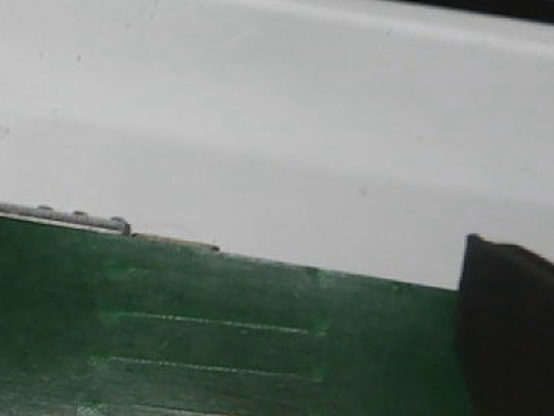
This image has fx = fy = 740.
Input: how far away is pixel (201, 174) from the camera in this shot
Answer in cm. Number only.
Output: 35.3
Input: Please determine how far apart pixel (5, 156) and pixel (513, 78) are. Answer in cm. Number only.
Output: 26.0
Input: Give the 3D distance separating pixel (201, 174) and pixel (423, 412). Answer in cm. Number only.
Output: 14.8
Input: Tell me the distance between pixel (478, 156) and pixel (257, 163). Answer in cm. Number only.
Output: 10.8
Input: What is the depth value of pixel (457, 204) (cm)? Number only.
Output: 36.4
Input: Guess how far pixel (478, 156) is from the lens. Answer in cm. Number only.
Output: 37.7
Input: How far away does pixel (5, 156) sit from the point where this was shot (cm)? Number only.
Output: 34.4
Input: closest to cam between pixel (423, 412) and pixel (257, 163)?
Output: pixel (423, 412)
